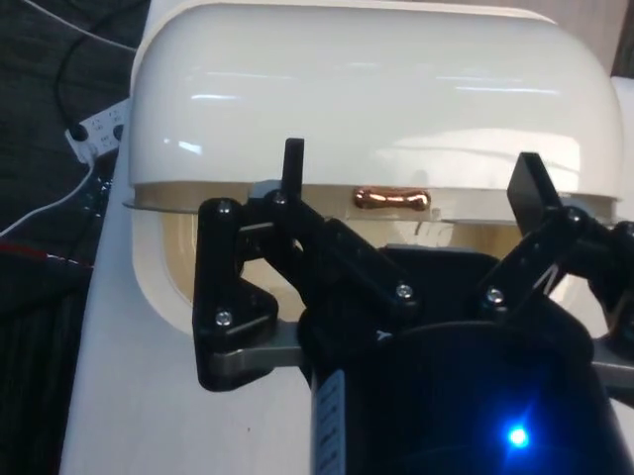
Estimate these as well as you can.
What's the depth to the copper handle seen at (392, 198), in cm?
Around 33.6 centimetres

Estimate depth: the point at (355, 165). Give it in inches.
Around 13.4 inches

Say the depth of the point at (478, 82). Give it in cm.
Around 35.6 centimetres

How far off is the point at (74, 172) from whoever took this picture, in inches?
Around 55.0 inches

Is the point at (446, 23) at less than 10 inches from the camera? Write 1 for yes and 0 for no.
0

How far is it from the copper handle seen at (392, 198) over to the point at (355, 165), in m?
Around 0.028 metres

